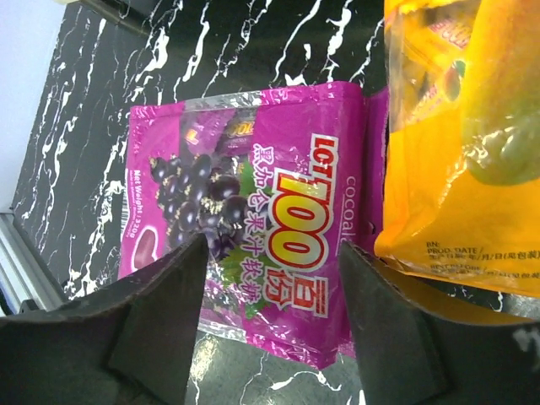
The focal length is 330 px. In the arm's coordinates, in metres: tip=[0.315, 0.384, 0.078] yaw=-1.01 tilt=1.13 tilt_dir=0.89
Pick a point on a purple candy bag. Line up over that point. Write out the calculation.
Purple candy bag: at (245, 228)
Where the gripper would land: (269, 249)
Error right in the picture ≈ -0.006 m
Error up in the picture ≈ 0.009 m
Picture right, in the arm's axes = (cos(yaw), sin(yaw)) = (cos(-1.01), sin(-1.01)) = (0.532, -0.847)
Picture up, in the arm's axes = (-sin(yaw), cos(yaw)) = (0.847, 0.532)
Move = error right * picture right + error up * picture up = -0.006 * (0.532, -0.847) + 0.009 * (0.847, 0.532) = (0.004, 0.010) m
New position = tip + move = (0.315, 0.384) + (0.004, 0.010) = (0.319, 0.394) m
Length of the move = sqrt(0.004^2 + 0.010^2) = 0.011 m
Lined up already (within 0.02 m)? 0.011 < 0.02, so yes
